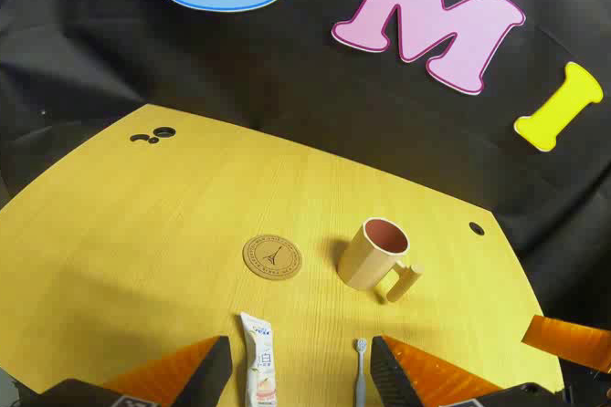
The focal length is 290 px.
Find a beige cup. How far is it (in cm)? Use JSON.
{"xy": [374, 253], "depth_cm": 37.3}
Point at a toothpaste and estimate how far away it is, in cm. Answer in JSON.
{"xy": [260, 355], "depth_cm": 27.3}
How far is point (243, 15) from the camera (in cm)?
46.4
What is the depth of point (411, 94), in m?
0.578
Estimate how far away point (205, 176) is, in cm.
53.1
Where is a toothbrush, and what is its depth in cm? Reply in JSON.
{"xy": [363, 344], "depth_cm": 34.8}
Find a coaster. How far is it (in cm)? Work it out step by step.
Location: (273, 257)
Edges: (243, 257), (300, 257)
Apparent size = 300 − 243 = 57 px
True size ≈ 8.7 cm
Distance from the camera = focal length × true size ÷ apparent size = 290 × 8.7 ÷ 57 = 44.3 cm
